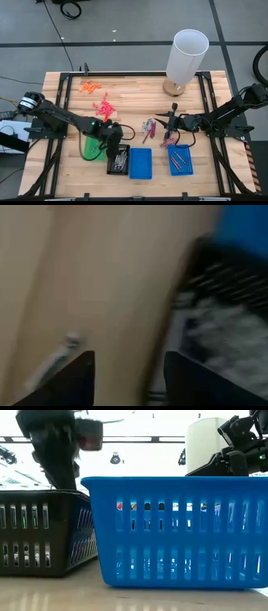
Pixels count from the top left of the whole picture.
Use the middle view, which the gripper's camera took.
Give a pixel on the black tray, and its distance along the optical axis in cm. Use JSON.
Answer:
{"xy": [267, 357], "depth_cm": 19.0}

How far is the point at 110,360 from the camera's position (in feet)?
0.577

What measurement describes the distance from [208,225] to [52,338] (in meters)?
0.137

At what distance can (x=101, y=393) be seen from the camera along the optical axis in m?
0.173

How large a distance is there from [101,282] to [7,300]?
64mm

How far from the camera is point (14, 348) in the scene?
0.537 ft

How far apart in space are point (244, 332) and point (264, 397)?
4.8 cm

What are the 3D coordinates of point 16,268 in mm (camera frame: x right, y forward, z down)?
(-78, 168, -24)

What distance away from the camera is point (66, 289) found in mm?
174

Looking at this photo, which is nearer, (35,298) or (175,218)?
(35,298)

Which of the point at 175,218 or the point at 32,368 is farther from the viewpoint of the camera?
the point at 175,218

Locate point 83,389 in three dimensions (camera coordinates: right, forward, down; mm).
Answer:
(-16, 78, 26)

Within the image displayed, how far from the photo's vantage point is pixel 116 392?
0.175 meters

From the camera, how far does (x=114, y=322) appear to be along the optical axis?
0.178 metres

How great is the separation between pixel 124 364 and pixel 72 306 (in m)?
0.054

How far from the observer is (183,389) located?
0.088 m

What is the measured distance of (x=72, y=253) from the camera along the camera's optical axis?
0.578 ft

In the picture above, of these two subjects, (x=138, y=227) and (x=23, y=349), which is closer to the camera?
(x=23, y=349)
